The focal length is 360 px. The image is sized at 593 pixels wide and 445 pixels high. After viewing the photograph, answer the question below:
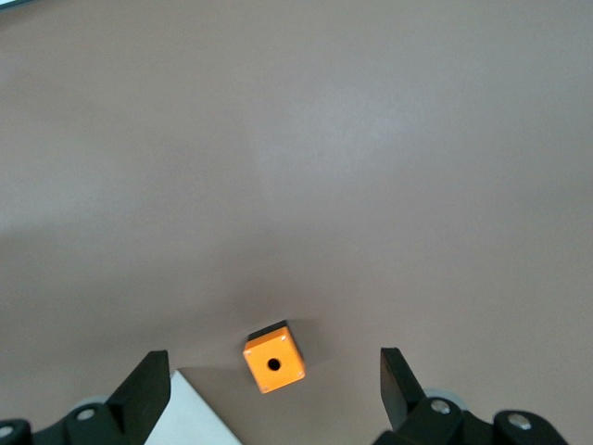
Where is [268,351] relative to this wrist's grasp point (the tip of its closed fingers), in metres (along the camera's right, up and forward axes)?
(-0.036, -0.138, 0.390)

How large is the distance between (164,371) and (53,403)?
0.667 metres

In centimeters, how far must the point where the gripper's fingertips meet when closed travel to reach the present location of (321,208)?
43.6

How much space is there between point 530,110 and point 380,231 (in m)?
0.307

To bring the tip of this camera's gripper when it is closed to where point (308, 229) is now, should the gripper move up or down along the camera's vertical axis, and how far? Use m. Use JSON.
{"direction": "up", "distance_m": 0.051}

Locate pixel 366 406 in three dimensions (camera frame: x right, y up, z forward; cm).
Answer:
(12.0, -32.3, 63.1)

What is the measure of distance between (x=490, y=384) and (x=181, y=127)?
27.03 inches

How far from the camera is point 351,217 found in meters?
0.590

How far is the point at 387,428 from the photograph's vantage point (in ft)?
2.088

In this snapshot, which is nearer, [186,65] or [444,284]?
[186,65]

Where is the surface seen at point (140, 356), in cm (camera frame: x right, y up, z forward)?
(-27.5, -23.0, 61.8)

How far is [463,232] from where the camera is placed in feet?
1.946

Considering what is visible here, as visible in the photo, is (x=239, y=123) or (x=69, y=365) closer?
(x=239, y=123)

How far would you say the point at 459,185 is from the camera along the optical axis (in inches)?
23.00

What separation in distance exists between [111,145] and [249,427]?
1.768 feet

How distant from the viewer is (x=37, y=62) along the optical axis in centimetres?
55.8

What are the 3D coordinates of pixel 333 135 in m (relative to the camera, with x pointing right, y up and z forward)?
(0.055, 0.141, 0.575)

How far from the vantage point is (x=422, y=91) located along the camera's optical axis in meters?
0.566

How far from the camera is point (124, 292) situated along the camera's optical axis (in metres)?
0.604

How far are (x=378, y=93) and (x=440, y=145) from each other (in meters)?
0.130

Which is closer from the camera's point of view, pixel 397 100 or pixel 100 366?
pixel 397 100

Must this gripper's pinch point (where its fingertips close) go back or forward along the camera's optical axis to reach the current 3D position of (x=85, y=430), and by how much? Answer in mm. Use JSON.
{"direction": "back", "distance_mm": 65}

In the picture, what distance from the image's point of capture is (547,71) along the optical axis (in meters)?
0.562

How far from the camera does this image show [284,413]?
63.2 centimetres

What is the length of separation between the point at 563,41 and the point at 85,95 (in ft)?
2.485
